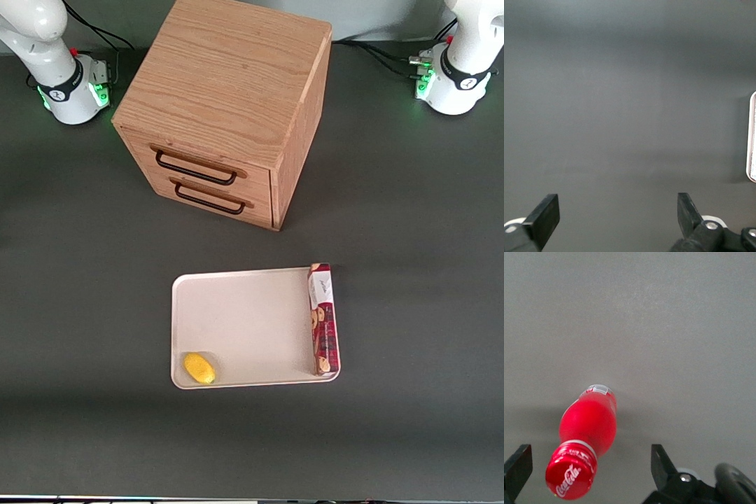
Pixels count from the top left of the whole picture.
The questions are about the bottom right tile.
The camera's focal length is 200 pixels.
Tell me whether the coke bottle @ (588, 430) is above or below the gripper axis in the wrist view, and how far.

Up 2.1 cm

